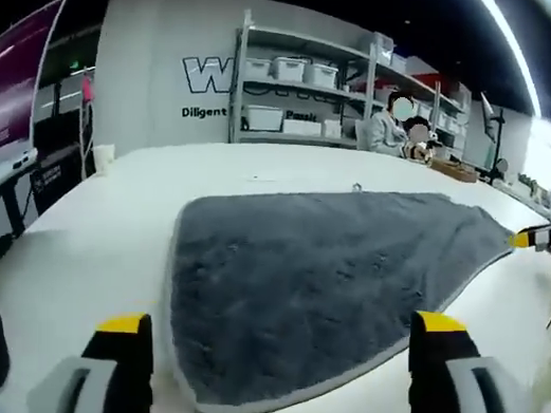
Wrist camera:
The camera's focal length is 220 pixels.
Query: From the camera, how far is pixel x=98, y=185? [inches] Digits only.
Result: 16.8
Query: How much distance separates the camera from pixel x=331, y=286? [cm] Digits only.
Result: 19.5
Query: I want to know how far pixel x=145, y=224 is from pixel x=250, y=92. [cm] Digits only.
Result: 260.2
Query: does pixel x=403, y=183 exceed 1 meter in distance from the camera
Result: no
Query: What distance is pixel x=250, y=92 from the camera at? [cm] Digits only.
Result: 245.9
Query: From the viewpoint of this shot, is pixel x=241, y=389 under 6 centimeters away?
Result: no
